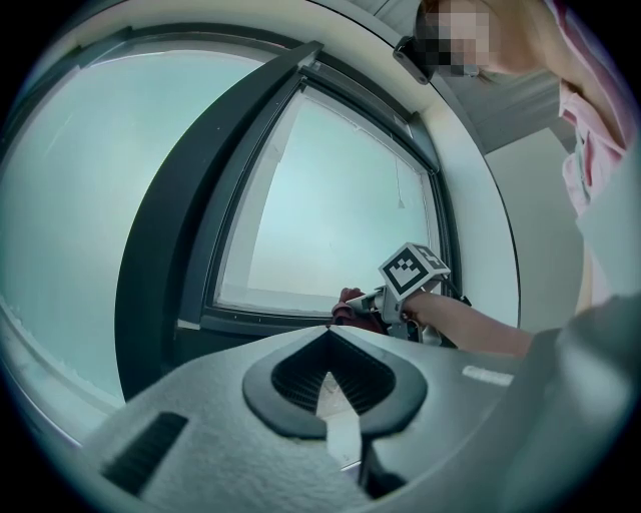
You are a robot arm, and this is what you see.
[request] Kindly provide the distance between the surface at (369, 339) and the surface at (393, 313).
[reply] As the crow flies, the surface at (369, 339) to the surface at (393, 313) is 14.6 cm.
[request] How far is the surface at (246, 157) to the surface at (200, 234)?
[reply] The distance of the surface at (246, 157) from the surface at (200, 234) is about 15.5 cm.
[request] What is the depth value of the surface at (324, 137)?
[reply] In this image, the depth of the surface at (324, 137) is roughly 43.2 cm.
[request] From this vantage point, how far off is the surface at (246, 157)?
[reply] From the lens, the surface at (246, 157) is about 22.4 cm away.
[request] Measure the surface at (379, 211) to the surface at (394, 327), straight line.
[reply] The surface at (394, 327) lies at a distance from the surface at (379, 211) of about 38.2 cm.
